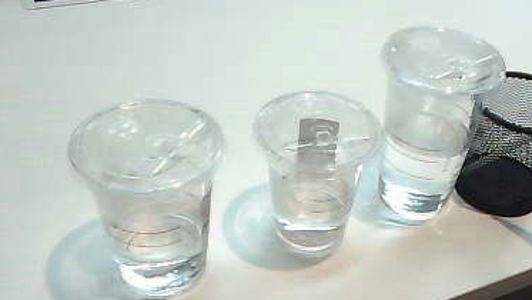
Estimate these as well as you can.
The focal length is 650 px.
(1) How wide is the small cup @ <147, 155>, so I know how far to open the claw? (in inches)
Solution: 3.2in
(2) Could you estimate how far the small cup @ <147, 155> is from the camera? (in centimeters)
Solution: 41.7cm
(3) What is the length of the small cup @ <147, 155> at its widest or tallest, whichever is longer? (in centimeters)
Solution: 13.8cm
